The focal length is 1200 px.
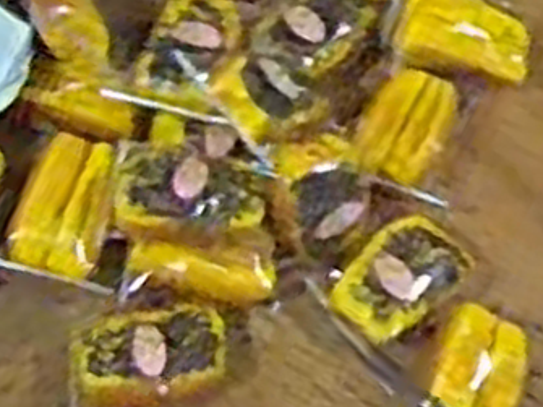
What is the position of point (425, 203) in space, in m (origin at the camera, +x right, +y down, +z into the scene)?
(0.126, 0.000, 0.995)

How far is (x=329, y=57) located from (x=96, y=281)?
276 mm

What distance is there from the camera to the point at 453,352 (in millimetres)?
920

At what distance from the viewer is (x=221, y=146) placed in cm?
97.1

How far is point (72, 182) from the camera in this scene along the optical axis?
95.0 centimetres

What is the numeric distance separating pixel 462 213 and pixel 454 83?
11.4 centimetres

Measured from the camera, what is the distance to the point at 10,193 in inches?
37.21

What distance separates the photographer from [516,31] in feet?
3.453

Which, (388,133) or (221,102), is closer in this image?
(221,102)

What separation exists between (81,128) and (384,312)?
283 millimetres

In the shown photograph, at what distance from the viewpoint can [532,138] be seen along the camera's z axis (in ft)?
3.541

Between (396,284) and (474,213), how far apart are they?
157mm

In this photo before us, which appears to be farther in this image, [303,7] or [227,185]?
[303,7]

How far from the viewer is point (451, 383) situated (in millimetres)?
908

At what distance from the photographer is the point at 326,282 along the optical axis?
3.117 ft

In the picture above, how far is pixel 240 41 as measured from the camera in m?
0.997

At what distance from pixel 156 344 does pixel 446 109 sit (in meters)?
0.316

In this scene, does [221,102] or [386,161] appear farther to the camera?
[386,161]

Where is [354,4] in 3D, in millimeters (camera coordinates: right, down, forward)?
(70, -171, 1034)

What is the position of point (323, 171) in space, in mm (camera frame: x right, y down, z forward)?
(40, -25, 924)

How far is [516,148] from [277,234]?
268mm
